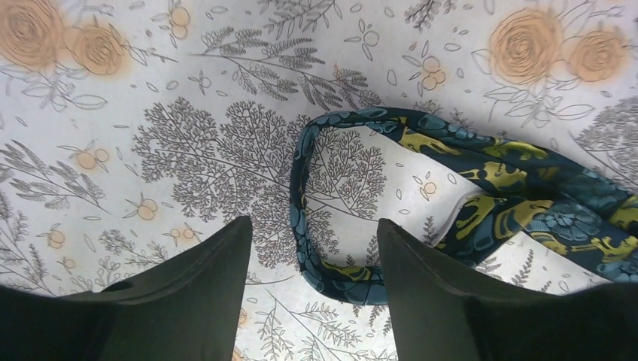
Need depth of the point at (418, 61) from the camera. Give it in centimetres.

Roughly 18.1 cm.

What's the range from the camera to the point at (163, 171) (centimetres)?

Its depth is about 20.1 cm.

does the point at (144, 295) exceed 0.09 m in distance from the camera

no

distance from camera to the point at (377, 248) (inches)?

Its depth is about 8.3 in.

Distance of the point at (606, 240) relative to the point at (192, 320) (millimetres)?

It comes to 225 mm.

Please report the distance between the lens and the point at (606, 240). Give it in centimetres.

18.6 cm or so.

